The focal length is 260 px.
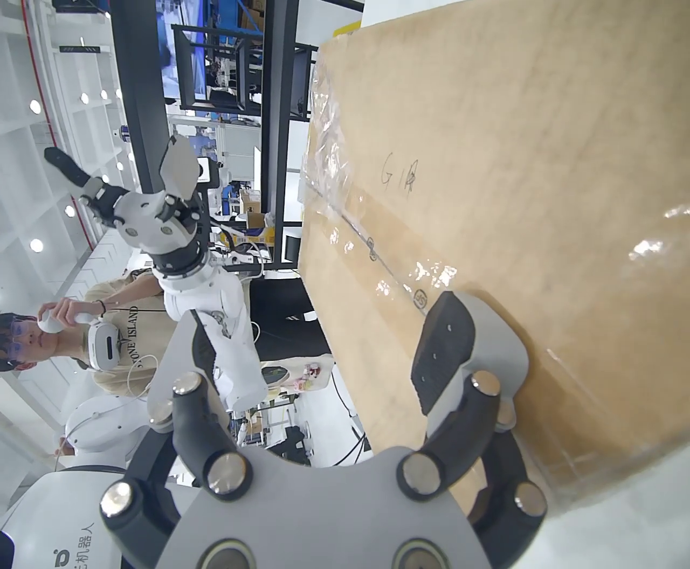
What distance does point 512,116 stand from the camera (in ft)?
0.260

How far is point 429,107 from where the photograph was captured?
12.1 cm

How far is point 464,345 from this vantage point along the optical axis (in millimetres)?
86

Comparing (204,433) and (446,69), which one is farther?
(446,69)

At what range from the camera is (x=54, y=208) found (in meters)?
3.314

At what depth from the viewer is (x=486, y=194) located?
0.300ft

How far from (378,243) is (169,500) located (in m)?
0.145

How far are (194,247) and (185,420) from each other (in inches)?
11.31

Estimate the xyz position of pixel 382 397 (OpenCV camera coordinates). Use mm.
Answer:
(31, 81, 182)

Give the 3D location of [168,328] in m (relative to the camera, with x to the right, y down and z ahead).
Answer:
(-0.583, 0.159, 0.879)

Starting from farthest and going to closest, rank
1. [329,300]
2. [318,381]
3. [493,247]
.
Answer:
[318,381] → [329,300] → [493,247]

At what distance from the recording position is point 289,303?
3.786 ft

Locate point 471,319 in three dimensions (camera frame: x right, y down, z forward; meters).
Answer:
(0.046, 0.013, 0.088)

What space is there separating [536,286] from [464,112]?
0.254 ft

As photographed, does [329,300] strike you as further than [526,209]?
Yes

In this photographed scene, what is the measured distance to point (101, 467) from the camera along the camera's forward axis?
15.46 inches

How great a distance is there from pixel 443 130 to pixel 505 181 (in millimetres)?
38

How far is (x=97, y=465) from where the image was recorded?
1.312 feet

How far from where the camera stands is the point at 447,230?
0.110 metres

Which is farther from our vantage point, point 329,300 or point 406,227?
point 329,300

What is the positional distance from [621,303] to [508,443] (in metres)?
0.049

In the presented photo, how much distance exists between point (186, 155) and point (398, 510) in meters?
0.283

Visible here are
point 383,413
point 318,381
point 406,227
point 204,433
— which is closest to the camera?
point 204,433
